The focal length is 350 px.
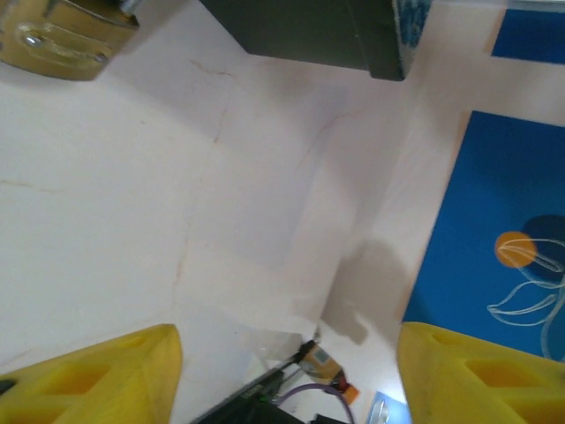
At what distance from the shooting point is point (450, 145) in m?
0.646

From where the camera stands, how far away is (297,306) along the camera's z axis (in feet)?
1.448

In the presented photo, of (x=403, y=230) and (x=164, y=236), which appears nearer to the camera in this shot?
(x=164, y=236)

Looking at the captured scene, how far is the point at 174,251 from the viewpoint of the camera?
18.6 cm

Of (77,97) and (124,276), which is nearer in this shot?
(77,97)

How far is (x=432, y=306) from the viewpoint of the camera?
609mm

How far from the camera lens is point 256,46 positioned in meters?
0.179

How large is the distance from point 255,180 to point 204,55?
0.098 metres

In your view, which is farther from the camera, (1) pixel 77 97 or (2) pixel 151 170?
(2) pixel 151 170

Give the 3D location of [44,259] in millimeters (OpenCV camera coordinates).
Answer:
(-84, 17, 122)

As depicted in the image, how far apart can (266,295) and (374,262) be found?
37.5 centimetres

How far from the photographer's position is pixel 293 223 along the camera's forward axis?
33.6 centimetres

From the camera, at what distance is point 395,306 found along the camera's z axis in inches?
24.75

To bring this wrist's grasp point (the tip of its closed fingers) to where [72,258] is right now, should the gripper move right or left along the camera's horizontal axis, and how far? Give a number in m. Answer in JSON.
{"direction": "left", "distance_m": 0.082}

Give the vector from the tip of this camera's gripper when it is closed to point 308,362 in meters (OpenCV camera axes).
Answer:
(0.036, 0.192, 0.420)

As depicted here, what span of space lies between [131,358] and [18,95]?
0.084 metres

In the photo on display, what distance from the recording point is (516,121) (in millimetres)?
618

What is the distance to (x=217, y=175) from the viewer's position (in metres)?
0.201

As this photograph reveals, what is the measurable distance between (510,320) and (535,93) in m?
0.403

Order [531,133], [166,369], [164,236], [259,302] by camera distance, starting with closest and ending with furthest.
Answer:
[166,369]
[164,236]
[259,302]
[531,133]

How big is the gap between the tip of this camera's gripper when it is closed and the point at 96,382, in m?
0.046

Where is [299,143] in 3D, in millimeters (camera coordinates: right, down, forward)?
(14, -56, 293)

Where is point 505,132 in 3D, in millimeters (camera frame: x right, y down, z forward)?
(401, -139, 621)

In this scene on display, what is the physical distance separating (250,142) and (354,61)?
0.087m

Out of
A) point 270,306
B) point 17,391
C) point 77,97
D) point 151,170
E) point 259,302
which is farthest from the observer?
point 270,306

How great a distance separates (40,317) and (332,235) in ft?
1.302

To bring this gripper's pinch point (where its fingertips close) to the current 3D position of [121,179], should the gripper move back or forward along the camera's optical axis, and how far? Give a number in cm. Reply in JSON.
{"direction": "forward", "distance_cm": 4.8}
